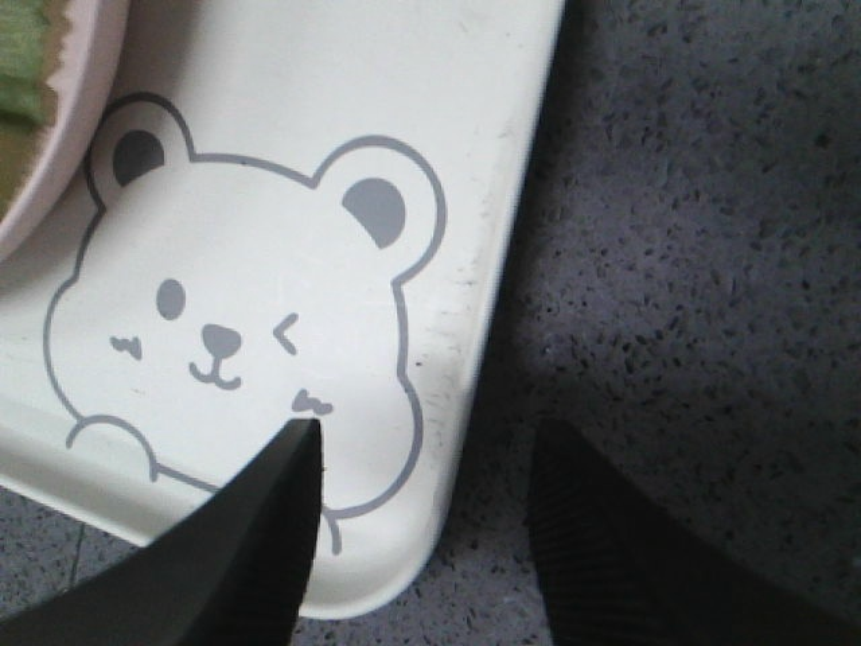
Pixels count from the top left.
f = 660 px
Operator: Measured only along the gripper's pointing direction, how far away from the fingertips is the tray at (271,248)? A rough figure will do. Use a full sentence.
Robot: Measured along the approach axis, the fingertips are short of the tray at (271,248) by 6 centimetres.
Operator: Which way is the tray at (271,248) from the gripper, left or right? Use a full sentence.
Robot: The tray at (271,248) is positioned to the gripper's left.
